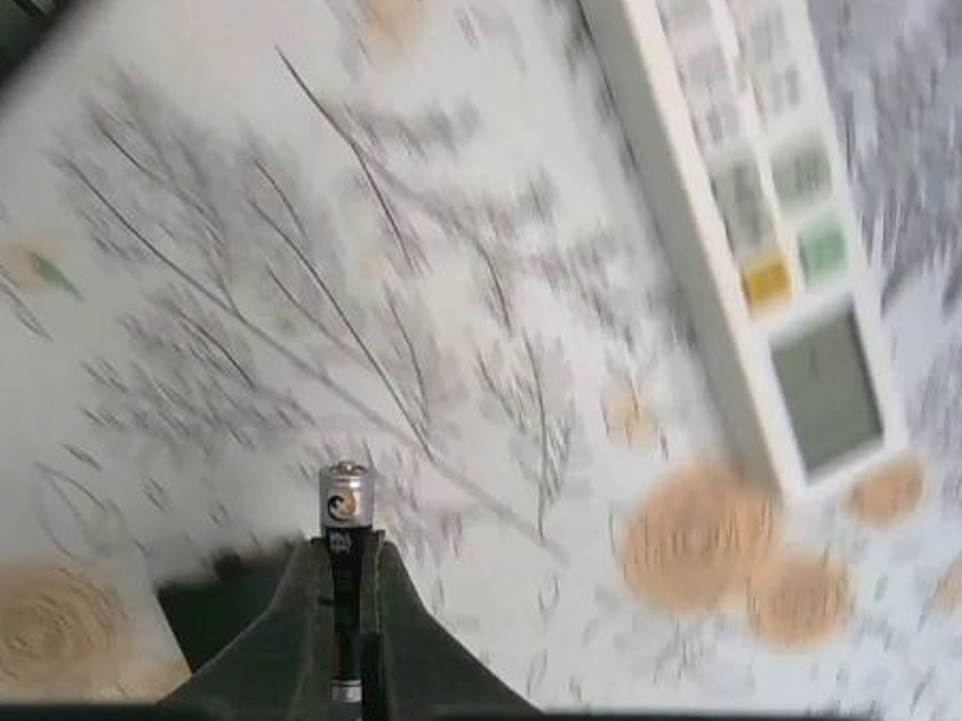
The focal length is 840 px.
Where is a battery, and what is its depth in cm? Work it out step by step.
Pixel: (347, 481)
Endpoints: (346, 462), (346, 700)
Apparent span = 700 - 462 = 238 px
True span: about 3.9 cm
Distance = focal length * true span / apparent span = 840 * 3.9 / 238 = 13.8 cm
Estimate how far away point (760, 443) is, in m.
0.20
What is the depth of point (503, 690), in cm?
8.4
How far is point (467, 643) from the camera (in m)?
0.22
